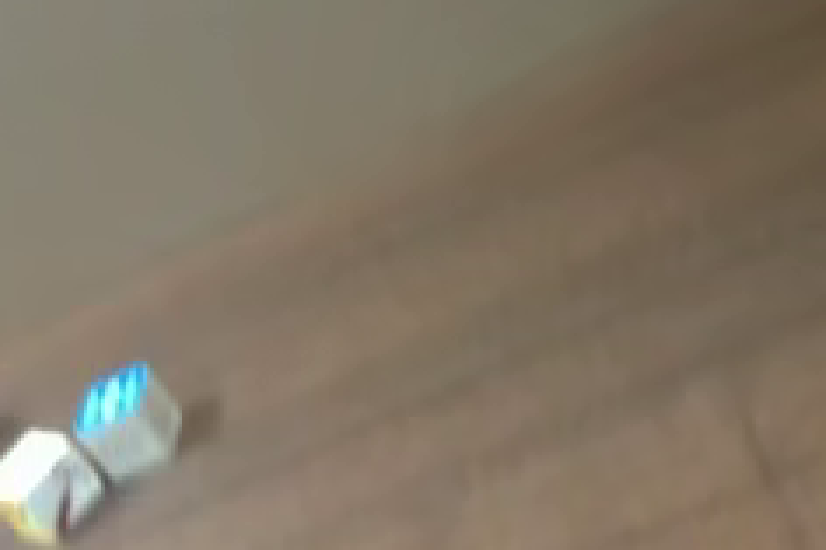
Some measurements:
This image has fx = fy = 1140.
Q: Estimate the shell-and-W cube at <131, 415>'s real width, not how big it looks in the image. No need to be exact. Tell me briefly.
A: That'd be about 4 cm.
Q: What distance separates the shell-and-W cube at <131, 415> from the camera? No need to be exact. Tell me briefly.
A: Estimated at 47 cm.
